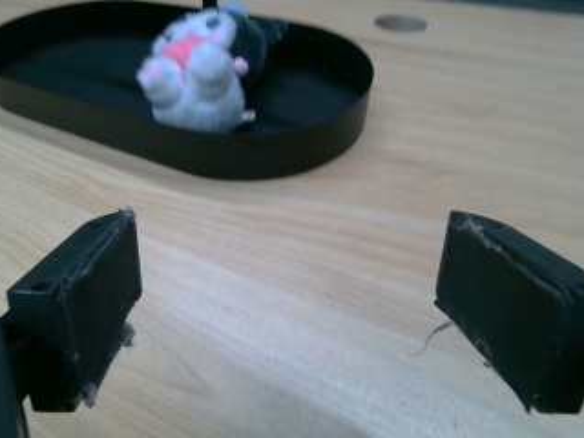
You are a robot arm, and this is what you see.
**For point (325, 114) and the toy at (199, 77), which is farther from the camera? Use a full sentence.**
Looking at point (325, 114) and the toy at (199, 77), the one further back is point (325, 114).

**Please tell me the depth of point (448, 125) as seen from the camera. Use a full sentence.**
The estimated depth of point (448, 125) from the camera is 25.9 cm.

**Is point (230, 216) less than 30 cm away from where the picture was taken?**
Yes.

**I want the one farther from the camera, point (165, 68) or point (323, 114). Use a full sentence.**
Depth comparison of point (165, 68) and point (323, 114): the farther is point (323, 114).

**What's the depth to the tray at (309, 152)? Use a full sentence.**
The range from the camera to the tray at (309, 152) is 21.1 cm.

**Give an estimate of the distance between point (446, 95) and the toy at (199, 77). Use a full sentence.**
Between point (446, 95) and the toy at (199, 77), the distance is 17.8 cm.

**Now determine: point (35, 349) or point (446, 95), which is farther from the camera? Use a full sentence.**
Of point (35, 349) and point (446, 95), the more distant from the viewpoint is point (446, 95).

